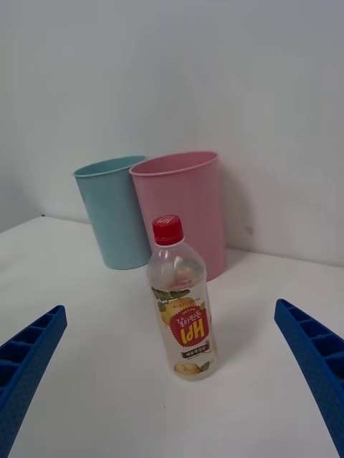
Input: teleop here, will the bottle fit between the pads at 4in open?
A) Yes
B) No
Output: A
